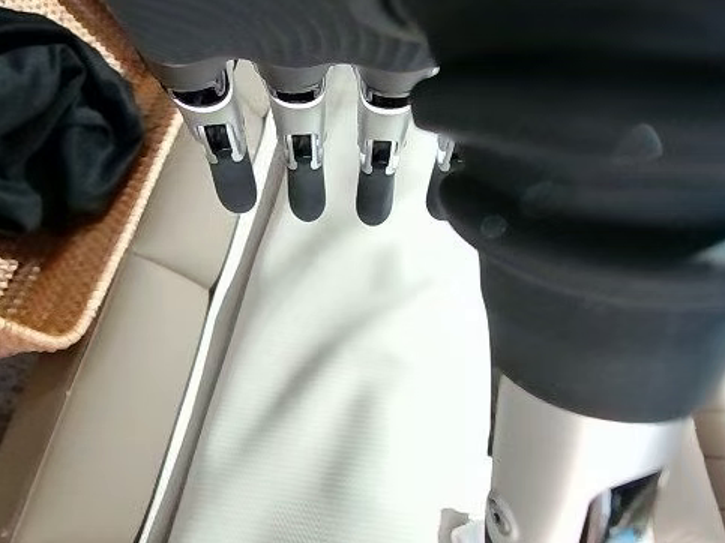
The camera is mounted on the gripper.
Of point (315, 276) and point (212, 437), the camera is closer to point (212, 437).
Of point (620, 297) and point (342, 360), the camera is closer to point (620, 297).
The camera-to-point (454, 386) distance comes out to 36.4cm.
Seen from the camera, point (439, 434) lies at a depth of 34.1cm.
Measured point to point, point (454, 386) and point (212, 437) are 18.8cm apart.
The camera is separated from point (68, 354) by 33.7cm.
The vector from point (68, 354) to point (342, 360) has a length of 20.6cm.
